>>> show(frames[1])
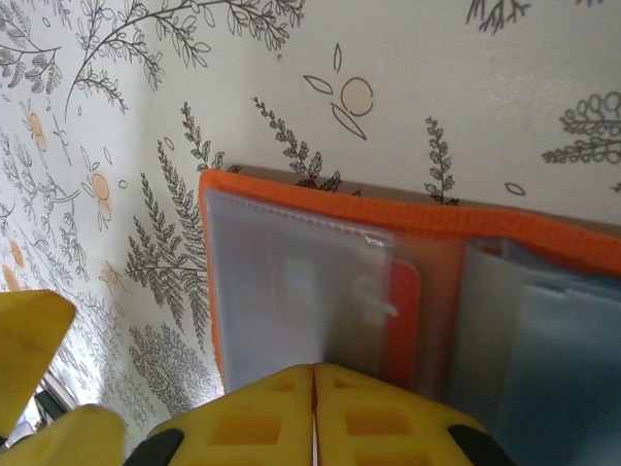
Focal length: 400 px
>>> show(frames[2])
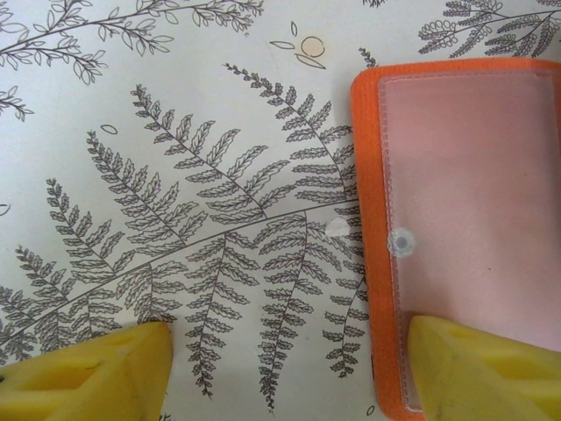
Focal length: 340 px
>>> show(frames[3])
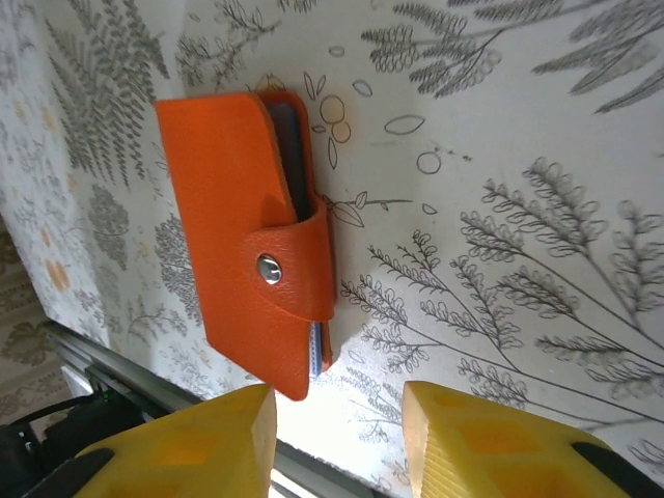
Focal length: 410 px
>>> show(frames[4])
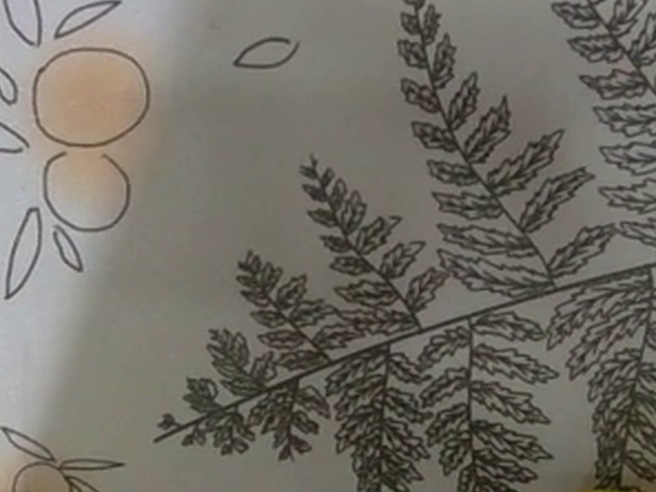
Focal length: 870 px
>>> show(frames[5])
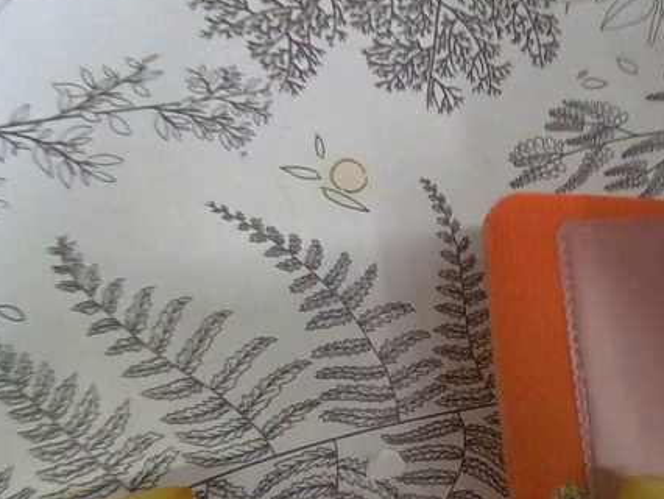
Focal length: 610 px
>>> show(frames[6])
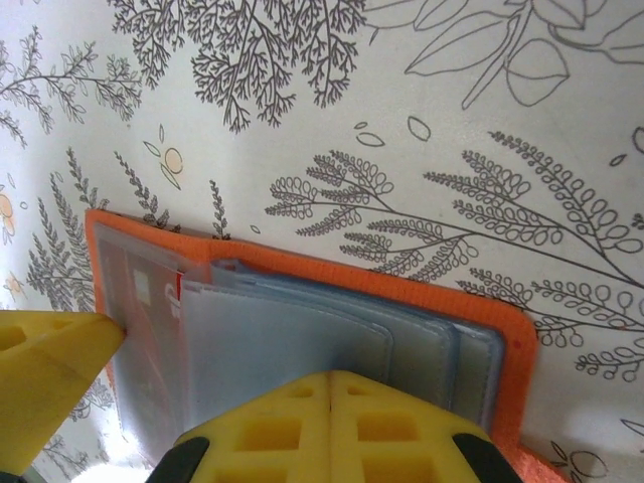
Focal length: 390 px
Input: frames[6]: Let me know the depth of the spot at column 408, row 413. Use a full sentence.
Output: In camera coordinates, the spot at column 408, row 413 has a depth of 7.0 centimetres.
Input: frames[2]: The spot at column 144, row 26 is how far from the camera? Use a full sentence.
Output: The camera is separated from the spot at column 144, row 26 by 10.7 centimetres.
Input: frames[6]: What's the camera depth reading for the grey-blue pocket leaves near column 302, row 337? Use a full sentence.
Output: From where the picture was taken, the grey-blue pocket leaves near column 302, row 337 are about 9.2 centimetres away.
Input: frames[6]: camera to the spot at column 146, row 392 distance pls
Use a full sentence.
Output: Relative to the camera, the spot at column 146, row 392 sits at a depth of 14.3 centimetres.
